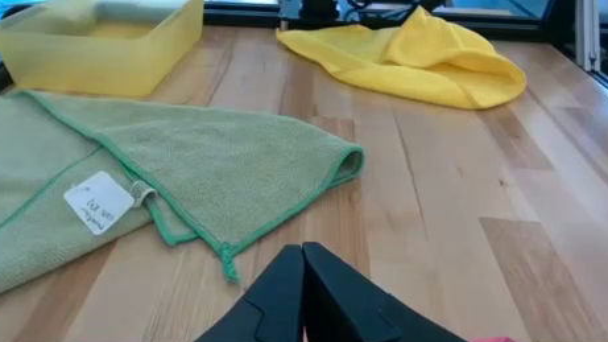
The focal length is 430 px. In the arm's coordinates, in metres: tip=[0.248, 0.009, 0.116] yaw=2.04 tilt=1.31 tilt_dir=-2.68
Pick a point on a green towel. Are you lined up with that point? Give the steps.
Green towel: pixel (99, 197)
Spot straight below the gripper: below the image
Gap right in the image: about -0.121 m
Gap up in the image: about 0.168 m
Image right, in the arm's axes = (cos(yaw), sin(yaw)) = (cos(2.04), sin(2.04)) = (-0.452, 0.892)
Image up, in the arm's axes = (-sin(yaw), cos(yaw)) = (-0.892, -0.452)
Move = gap right * image right + gap up * image up = -0.121 * (-0.452, 0.892) + 0.168 * (-0.892, -0.452) = (-0.095, -0.184) m
Goal = tip + move = (0.248, 0.009) + (-0.095, -0.184) = (0.153, -0.175) m
Distance to move = sqrt((-0.095)^2 + (-0.184)^2) = 0.207 m
Lined up (within 0.02 m)? 0.207 >= 0.02, so no
